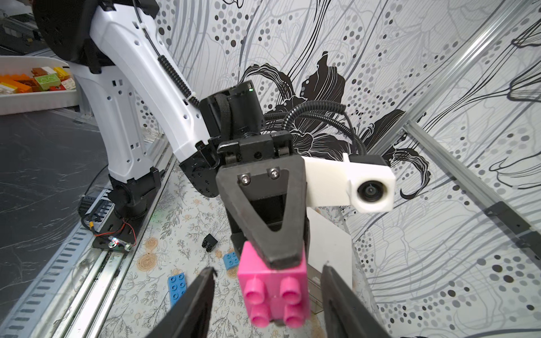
Please tell me the depth of the spot at pixel <145, 59> as seen from the camera.
Options: 5.0 centimetres | 10.7 centimetres | 22.7 centimetres | 2.3 centimetres
22.7 centimetres
Give the depth of the spot at pixel <128, 88> relative to the camera.
Options: 16.0 centimetres | 59.5 centimetres | 30.9 centimetres
30.9 centimetres
4.2 centimetres — is the pink brick at <275, 292> closer than that to the camera?
Options: No | Yes
No
Can you estimate how far the pink brick at <275, 292> is from the spot at pixel <68, 116>?
Options: 82.9 centimetres | 52.7 centimetres
82.9 centimetres
Between the spot at pixel <68, 116> and the spot at pixel <121, 308>, what's closest to the camera?
Options: the spot at pixel <121, 308> | the spot at pixel <68, 116>
the spot at pixel <121, 308>
